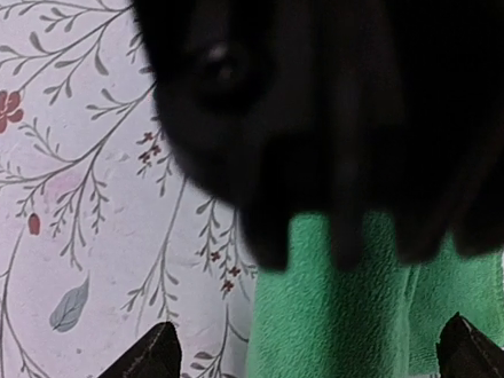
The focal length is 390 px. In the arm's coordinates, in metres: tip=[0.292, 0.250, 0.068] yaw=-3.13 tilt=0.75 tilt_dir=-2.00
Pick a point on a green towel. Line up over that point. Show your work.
Green towel: at (338, 339)
Spot straight below the gripper: (297, 333)
Offset right in the picture: about 0.010 m
Offset up in the picture: about -0.001 m
Picture right, in the arm's axes = (cos(yaw), sin(yaw)) = (cos(-3.13), sin(-3.13)) = (-1.000, -0.012)
Picture up, in the arm's axes = (-sin(yaw), cos(yaw)) = (0.012, -1.000)
Move = offset right * picture right + offset up * picture up = 0.010 * (-1.000, -0.012) + (-0.001) * (0.012, -1.000) = (-0.010, 0.001) m
Goal = tip + move = (0.292, 0.250) + (-0.010, 0.001) = (0.282, 0.251) m
Distance to move = sqrt((-0.010)^2 + 0.001^2) = 0.010 m
Lined up already (within 0.02 m)? 0.010 < 0.02, so yes
